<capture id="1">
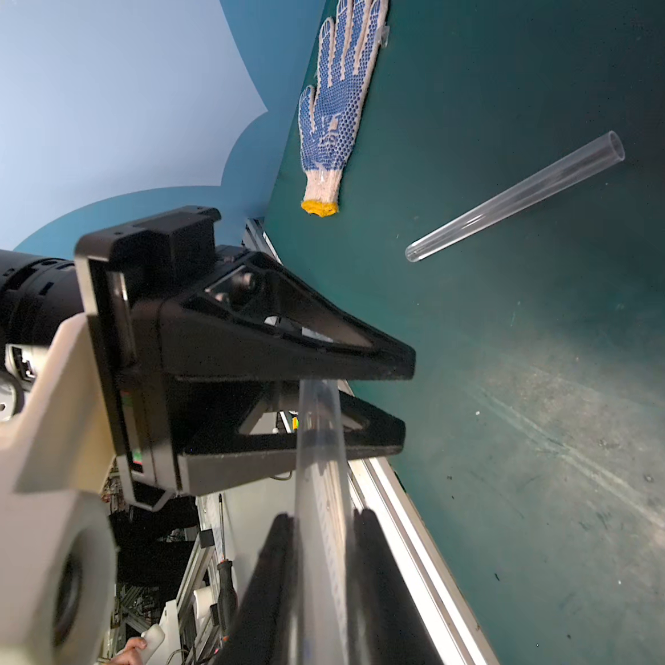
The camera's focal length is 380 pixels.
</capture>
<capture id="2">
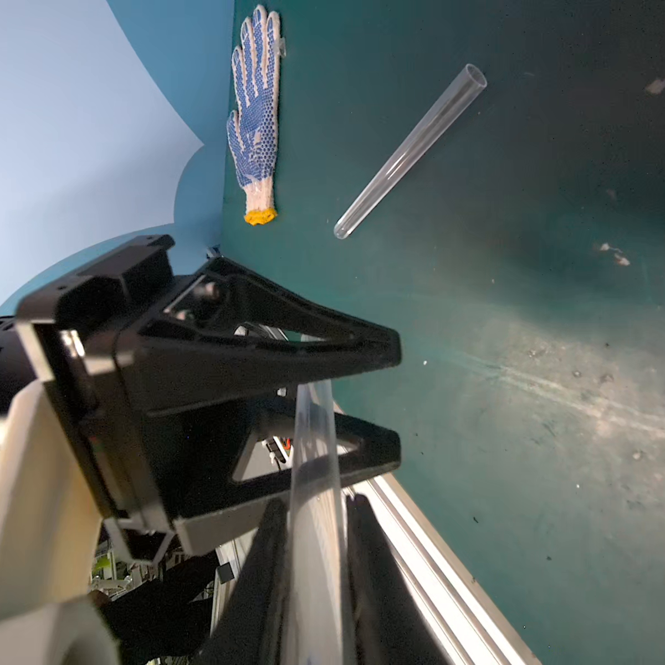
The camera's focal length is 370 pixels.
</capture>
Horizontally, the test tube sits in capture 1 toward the right.
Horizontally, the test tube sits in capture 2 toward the right.
